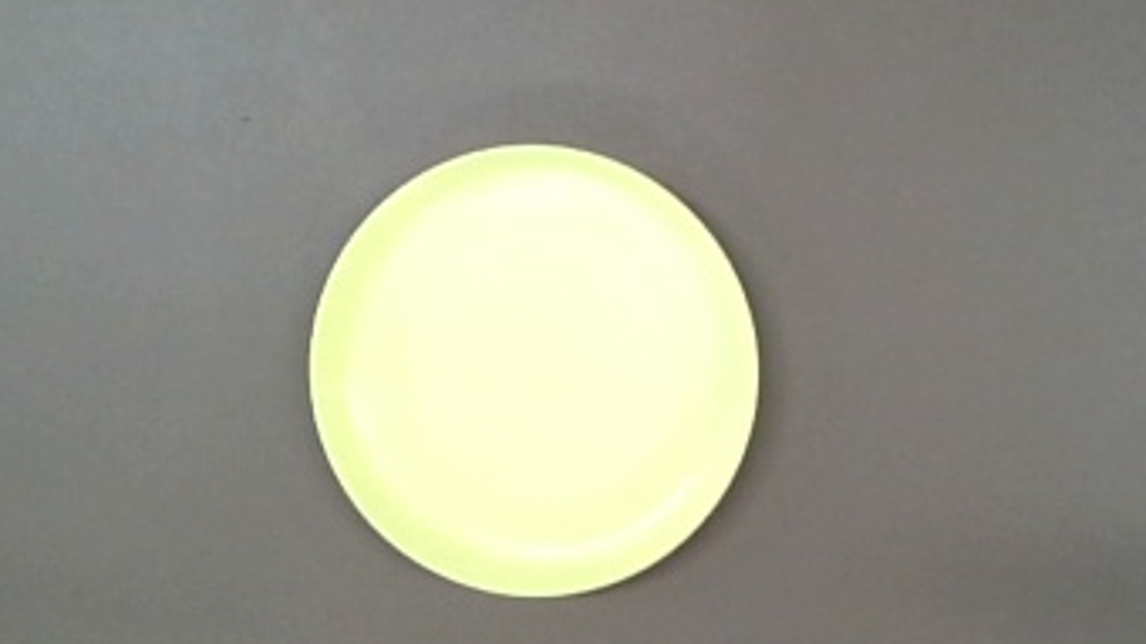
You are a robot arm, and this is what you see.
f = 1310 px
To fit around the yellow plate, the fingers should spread 18.9 cm.
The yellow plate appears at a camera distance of 54.9 cm.
